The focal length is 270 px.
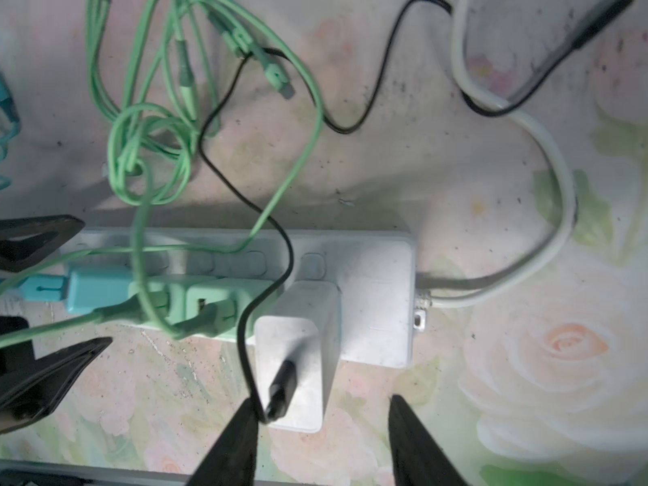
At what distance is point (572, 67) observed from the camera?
0.485 feet

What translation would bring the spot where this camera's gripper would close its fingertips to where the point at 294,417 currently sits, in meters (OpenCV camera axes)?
(-0.012, 0.023, 0.033)

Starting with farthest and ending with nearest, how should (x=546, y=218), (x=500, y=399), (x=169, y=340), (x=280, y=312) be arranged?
(x=169, y=340) → (x=500, y=399) → (x=546, y=218) → (x=280, y=312)

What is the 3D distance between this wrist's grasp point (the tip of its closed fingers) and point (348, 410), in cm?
14.4

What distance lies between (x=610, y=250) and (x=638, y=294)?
0.027 metres

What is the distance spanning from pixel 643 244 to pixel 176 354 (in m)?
0.351

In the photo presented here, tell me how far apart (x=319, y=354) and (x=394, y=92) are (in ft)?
0.493

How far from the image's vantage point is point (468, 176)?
0.168 meters

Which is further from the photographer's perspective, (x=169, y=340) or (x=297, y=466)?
(x=169, y=340)

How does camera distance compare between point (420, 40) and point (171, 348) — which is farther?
point (171, 348)

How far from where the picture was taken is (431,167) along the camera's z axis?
0.173 metres

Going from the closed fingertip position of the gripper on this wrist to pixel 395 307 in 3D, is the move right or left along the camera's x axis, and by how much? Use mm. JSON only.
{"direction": "right", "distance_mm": 44}

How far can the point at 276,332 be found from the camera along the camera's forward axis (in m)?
0.123

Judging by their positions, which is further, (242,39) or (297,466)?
(297,466)

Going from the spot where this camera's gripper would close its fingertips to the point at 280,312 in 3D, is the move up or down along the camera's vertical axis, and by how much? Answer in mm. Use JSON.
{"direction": "up", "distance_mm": 24}

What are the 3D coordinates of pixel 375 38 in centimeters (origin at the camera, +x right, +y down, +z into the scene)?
(3.1, -11.6, 17.2)

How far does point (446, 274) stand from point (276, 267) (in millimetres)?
111

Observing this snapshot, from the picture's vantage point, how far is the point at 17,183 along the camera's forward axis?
0.957 ft

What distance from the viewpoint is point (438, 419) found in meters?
0.195

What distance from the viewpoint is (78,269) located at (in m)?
0.165

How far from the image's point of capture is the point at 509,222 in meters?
0.165

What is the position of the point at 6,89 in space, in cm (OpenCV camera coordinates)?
(-31.5, -14.2, 27.4)

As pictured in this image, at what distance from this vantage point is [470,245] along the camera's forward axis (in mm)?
173

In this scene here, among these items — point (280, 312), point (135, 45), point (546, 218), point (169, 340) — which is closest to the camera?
point (280, 312)

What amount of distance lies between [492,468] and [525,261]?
141 millimetres

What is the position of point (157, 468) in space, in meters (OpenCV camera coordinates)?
(-0.190, 0.240, 0.298)

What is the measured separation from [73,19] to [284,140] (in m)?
0.218
